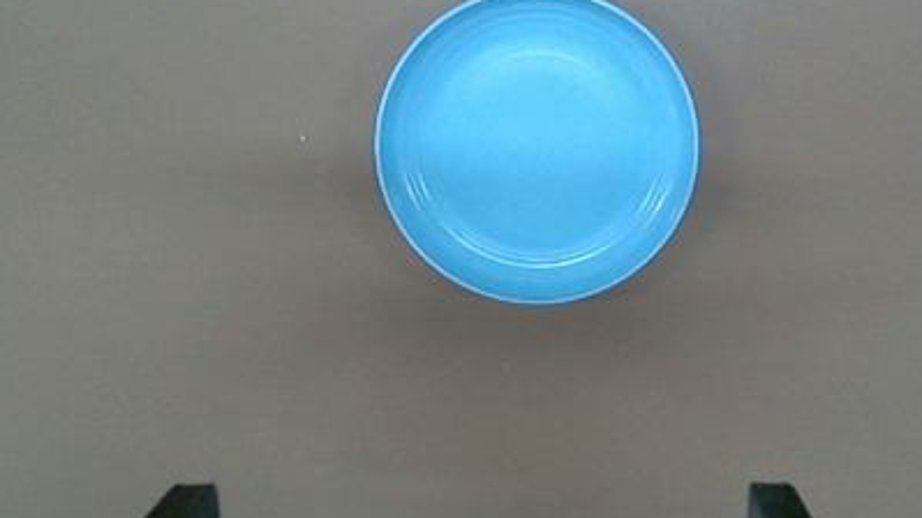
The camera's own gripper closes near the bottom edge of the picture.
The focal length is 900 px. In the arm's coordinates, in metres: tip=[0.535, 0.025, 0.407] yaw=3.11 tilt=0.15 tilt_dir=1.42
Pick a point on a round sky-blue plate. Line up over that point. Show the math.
Round sky-blue plate: pixel (539, 132)
Where the gripper would land: (537, 113)
Offset right in the image ~ 0.001 m
Offset up in the image ~ -0.012 m
Image right, in the arm's axes = (cos(yaw), sin(yaw)) = (cos(3.11), sin(3.11)) = (-1.000, 0.032)
Image up, in the arm's axes = (-sin(yaw), cos(yaw)) = (-0.032, -1.000)
Move = offset right * image right + offset up * image up = 0.001 * (-1.000, 0.032) + (-0.012) * (-0.032, -1.000) = (-0.001, 0.012) m
Target = tip + move = (0.535, 0.025) + (-0.001, 0.012) = (0.534, 0.037) m
Length of the move = sqrt((-0.001)**2 + 0.012**2) = 0.012 m
Lined up already (within 0.02 m)? 0.012 < 0.02, so yes
